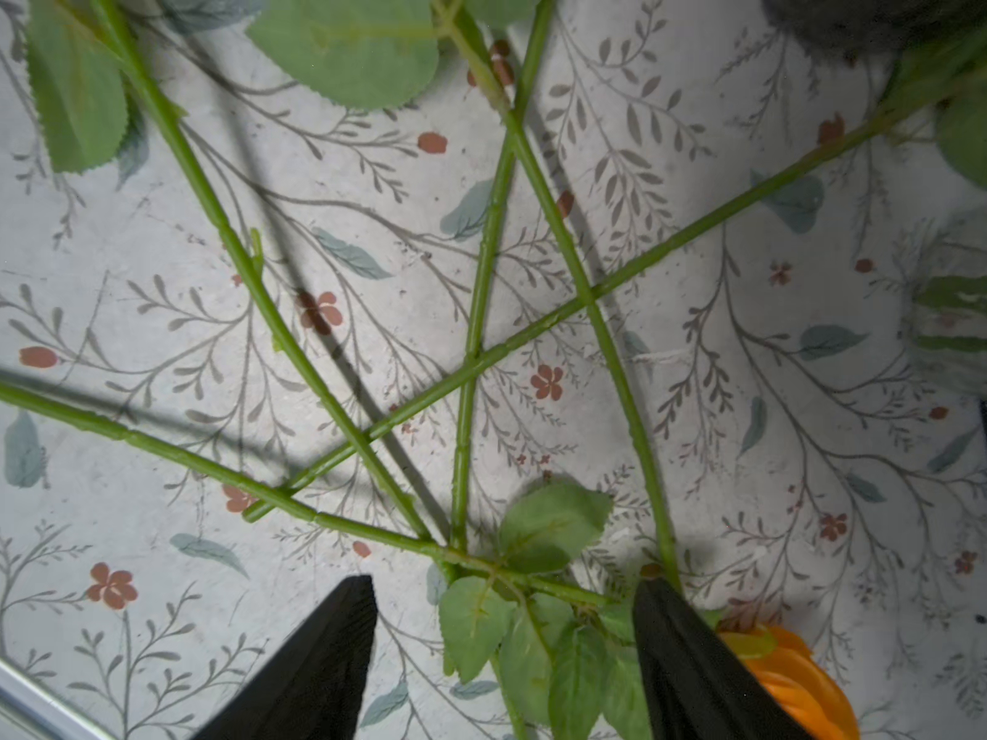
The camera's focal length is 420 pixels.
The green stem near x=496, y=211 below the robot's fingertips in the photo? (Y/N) N.
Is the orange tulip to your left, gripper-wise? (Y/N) N.
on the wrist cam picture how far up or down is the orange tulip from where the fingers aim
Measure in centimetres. Estimate: 10 cm down.
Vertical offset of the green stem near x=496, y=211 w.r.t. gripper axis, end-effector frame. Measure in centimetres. That's 7 cm up, gripper frame.
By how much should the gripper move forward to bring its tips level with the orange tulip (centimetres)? Approximately 5 cm.
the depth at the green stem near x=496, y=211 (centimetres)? Roughly 14 cm.
